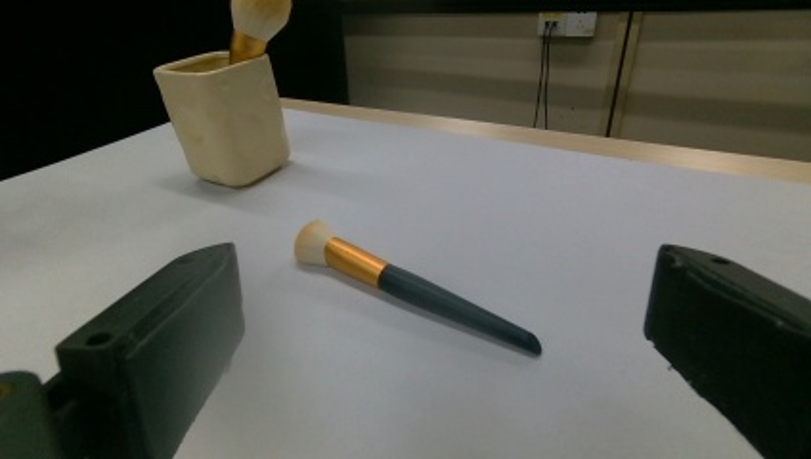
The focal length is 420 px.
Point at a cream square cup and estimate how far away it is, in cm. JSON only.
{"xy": [220, 96], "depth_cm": 34.5}
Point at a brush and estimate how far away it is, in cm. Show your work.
Position in the image: (322, 249)
Endpoints: (298, 235), (538, 355)
Apparent size = √((538 - 298)² + (355 - 235)²) = 268 px
Actual size ≈ 16.6 cm
Depth = focal length × actual size / apparent size = 420 × 16.6 / 268 = 26.0 cm
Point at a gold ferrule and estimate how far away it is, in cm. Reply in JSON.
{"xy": [347, 259], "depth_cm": 26.5}
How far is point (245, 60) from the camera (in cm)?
36.9
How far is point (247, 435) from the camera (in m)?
0.187
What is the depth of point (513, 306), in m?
0.240
